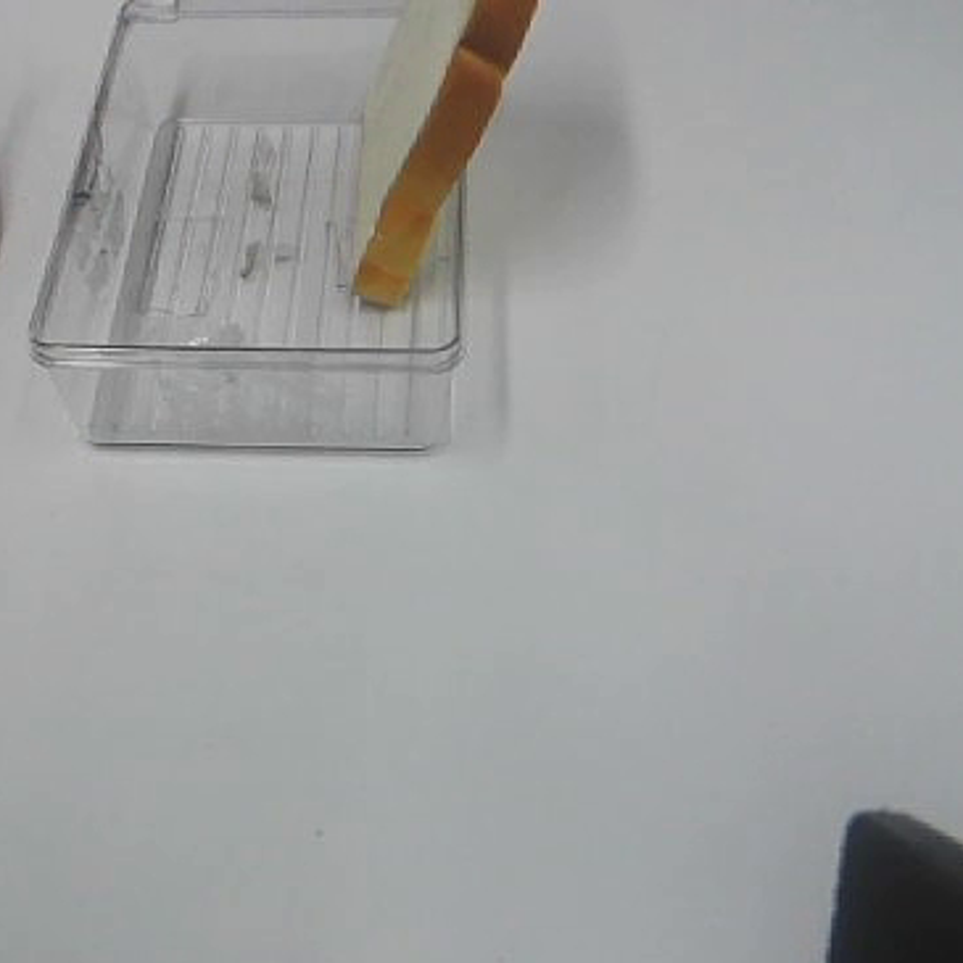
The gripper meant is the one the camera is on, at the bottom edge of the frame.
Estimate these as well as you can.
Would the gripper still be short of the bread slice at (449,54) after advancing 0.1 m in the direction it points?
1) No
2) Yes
2
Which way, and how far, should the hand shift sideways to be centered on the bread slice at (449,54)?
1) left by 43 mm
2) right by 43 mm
2
